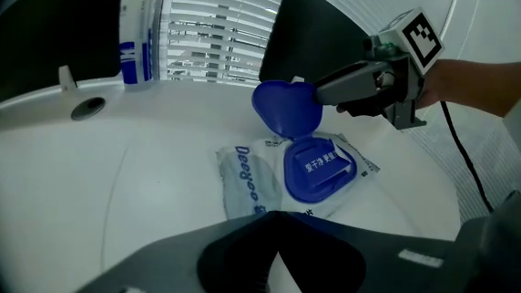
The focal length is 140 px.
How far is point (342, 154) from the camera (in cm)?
17.2
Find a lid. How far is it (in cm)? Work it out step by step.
Pixel: (287, 106)
Endpoints: (287, 82), (287, 137)
Size in pixels = 137 - 82 = 55 px
Real size ≈ 6.4 cm
Depth = focal length · real size / size in pixels = 140 · 6.4 / 55 = 16.3 cm
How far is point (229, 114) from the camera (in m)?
0.207
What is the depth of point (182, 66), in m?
0.241
